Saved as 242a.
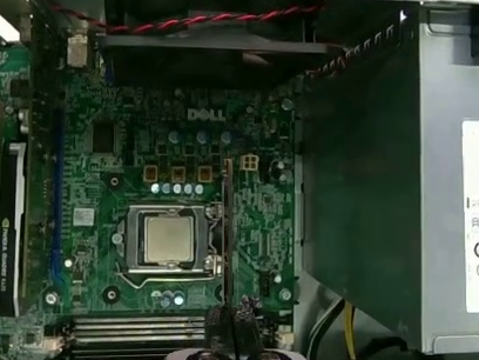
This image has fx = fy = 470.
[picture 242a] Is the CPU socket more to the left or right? left
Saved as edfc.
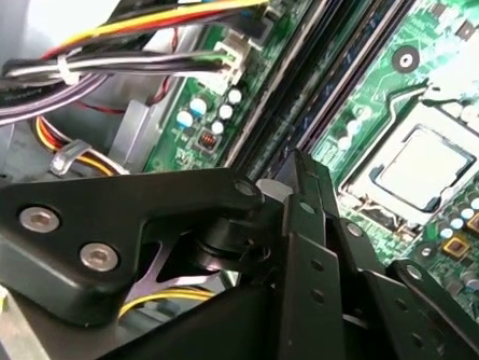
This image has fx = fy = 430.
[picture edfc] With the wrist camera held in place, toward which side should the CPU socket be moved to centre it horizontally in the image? left
